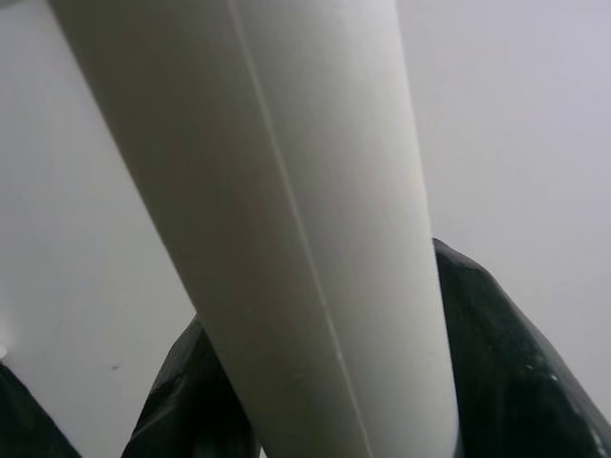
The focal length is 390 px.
The camera sees the point at x=335, y=197 at a depth of 2.1 inches.
Seen from the camera, the point at x=239, y=382 lies at a depth of 2.4 inches.
Relative to the camera, the point at x=198, y=36 sits at a depth of 1.8 inches.
The image puts the point at x=476, y=437 at a depth of 2.4 inches.
Relative to the camera, the point at x=196, y=36 sits at a depth of 1.8 inches.
The image puts the point at x=210, y=353 at a depth of 2.5 inches.
